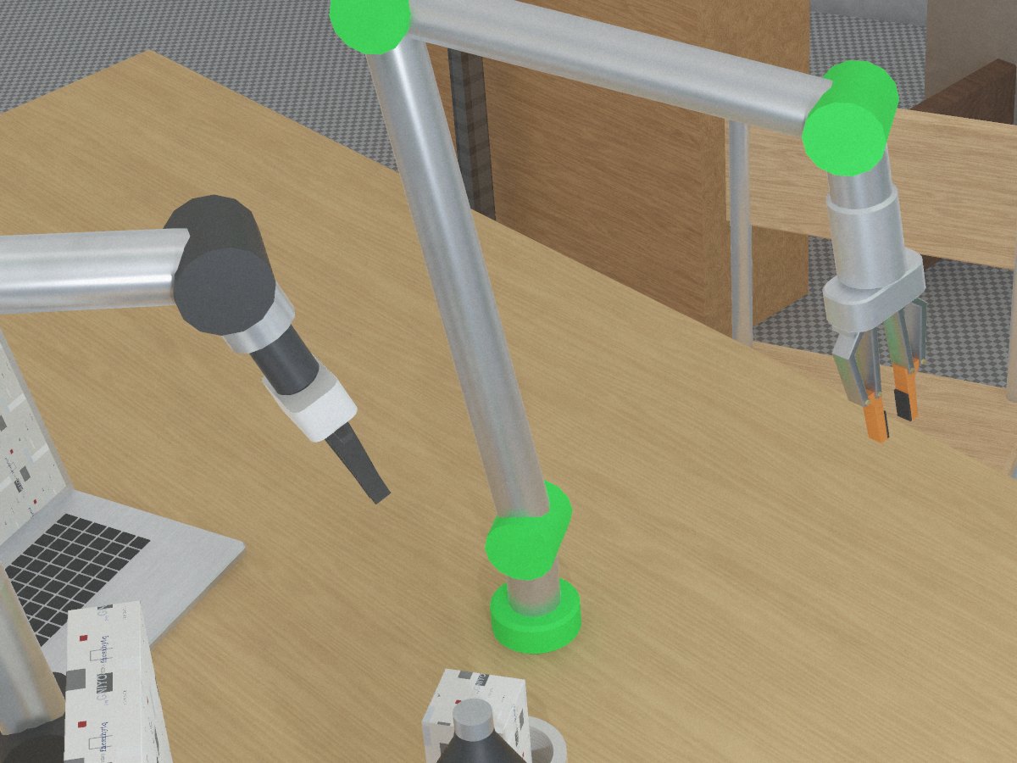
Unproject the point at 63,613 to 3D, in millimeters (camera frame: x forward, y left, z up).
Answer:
(2377, 446, -232)

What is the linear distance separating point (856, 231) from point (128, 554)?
0.900 metres

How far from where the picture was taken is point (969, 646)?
7.429ft

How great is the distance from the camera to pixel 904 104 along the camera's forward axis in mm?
4736

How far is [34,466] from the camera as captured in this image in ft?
8.214

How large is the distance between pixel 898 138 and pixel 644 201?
1049 millimetres

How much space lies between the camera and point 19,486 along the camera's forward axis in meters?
2.485

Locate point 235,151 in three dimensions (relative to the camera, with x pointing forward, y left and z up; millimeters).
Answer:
(3175, 366, 308)

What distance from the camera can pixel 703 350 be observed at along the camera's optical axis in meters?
2.708

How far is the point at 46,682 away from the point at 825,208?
4.557 ft

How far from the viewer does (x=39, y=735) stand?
204.9 cm

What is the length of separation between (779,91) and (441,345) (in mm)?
927

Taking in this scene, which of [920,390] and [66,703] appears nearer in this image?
[66,703]

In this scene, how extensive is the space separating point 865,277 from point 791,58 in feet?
6.517

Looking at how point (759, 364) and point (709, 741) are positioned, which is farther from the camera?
point (759, 364)

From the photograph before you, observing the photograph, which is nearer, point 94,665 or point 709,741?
point 94,665

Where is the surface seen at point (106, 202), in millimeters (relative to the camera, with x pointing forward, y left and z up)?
(3085, 523, 233)

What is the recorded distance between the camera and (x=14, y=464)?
8.139ft

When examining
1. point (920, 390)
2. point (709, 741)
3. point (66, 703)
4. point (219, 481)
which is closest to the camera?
point (66, 703)

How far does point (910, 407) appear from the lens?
207.4 cm

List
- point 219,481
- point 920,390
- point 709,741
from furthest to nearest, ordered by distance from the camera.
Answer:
point 920,390 → point 219,481 → point 709,741

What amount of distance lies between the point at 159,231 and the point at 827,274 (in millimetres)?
2504

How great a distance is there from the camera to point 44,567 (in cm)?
244.2
